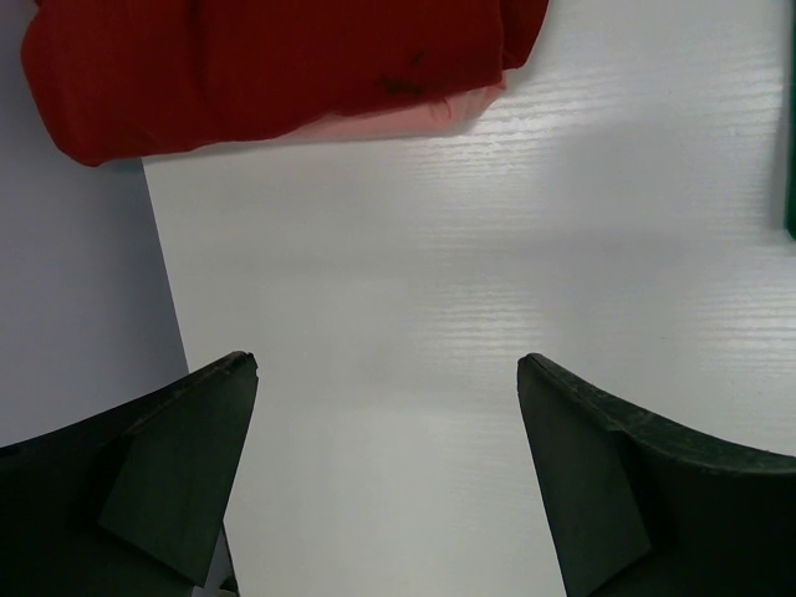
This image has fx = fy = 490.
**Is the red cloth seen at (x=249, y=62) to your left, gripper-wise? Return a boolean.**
true

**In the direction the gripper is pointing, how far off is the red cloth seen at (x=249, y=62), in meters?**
0.113 m

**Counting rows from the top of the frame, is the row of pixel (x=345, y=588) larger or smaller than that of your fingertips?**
larger

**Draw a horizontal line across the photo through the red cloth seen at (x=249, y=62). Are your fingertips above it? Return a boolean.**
false

